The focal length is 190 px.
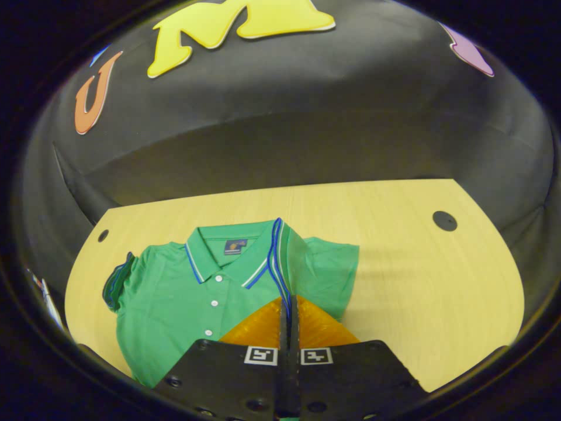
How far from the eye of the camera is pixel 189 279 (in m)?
0.23

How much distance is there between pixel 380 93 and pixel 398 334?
1.228 feet

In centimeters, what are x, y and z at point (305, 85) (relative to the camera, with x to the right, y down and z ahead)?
(3.4, -21.0, 21.6)

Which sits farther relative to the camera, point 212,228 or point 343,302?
point 212,228

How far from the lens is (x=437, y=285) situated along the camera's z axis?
0.529ft

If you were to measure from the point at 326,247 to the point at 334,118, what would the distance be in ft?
0.75

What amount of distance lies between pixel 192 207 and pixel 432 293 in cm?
47.7

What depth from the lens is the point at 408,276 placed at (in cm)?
18.7

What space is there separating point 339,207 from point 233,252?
200 mm

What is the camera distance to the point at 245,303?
7.63 inches

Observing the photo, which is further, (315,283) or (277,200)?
(277,200)

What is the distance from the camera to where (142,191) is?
415mm

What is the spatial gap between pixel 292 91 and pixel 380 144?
18.9 cm

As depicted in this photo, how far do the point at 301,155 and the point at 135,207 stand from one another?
1.678 feet

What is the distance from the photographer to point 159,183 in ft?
1.29

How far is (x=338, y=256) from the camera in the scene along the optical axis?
0.759ft

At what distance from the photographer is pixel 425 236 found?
0.756ft

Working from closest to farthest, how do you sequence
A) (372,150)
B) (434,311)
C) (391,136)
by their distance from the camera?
(434,311) < (391,136) < (372,150)

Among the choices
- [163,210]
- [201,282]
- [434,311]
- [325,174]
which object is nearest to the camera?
[434,311]

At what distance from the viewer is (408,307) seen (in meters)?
0.15

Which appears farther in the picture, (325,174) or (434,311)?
(325,174)

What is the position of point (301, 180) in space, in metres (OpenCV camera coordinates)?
(0.043, -0.071, 0.380)

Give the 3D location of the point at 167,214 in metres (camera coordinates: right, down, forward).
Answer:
(-0.271, 0.010, 0.389)
